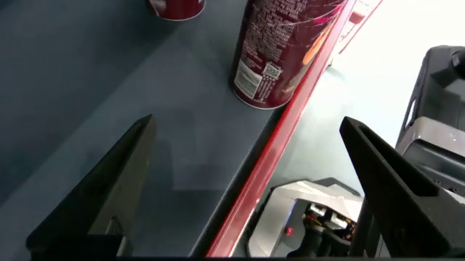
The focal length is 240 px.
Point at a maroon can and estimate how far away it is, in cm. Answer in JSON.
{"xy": [286, 25], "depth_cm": 14.7}
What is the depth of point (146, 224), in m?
0.172
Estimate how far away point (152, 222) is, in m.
0.173
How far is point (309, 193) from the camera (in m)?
0.943
